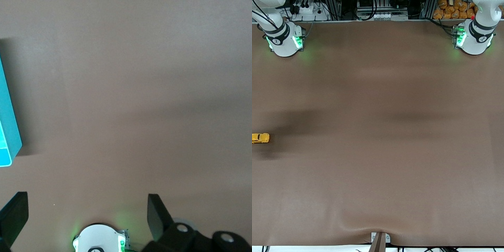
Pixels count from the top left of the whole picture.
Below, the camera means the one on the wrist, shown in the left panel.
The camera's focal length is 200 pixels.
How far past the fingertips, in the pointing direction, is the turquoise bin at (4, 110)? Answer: ~37 cm.
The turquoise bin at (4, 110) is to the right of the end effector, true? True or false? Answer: False.
